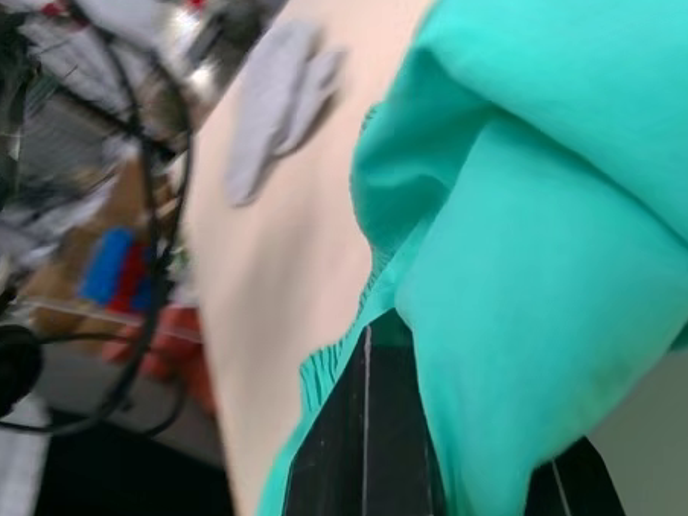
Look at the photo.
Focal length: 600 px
Query: Depth of the spot at (x=241, y=206) from the viewer?
Result: 19.1 inches.
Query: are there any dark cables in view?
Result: yes, there are dark cables on the left side.
Query: For this image, determine the depth of the spot at (x=531, y=119).
Result: 2.5 inches.
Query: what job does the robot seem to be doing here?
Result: handling a piece of clothing or cloth
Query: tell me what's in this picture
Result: a black gripper is at a bunched-up teal cloth on a pale table, with a grey fabric item nearby and a blurry, cluttered area with cables off to the side.
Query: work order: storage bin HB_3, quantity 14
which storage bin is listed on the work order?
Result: HB_3
Query: From where the camera is, is the spot at (x=328, y=128) the more distant one compared to the grey sock seen at (x=273, y=102)? Return a boolean.
Result: False
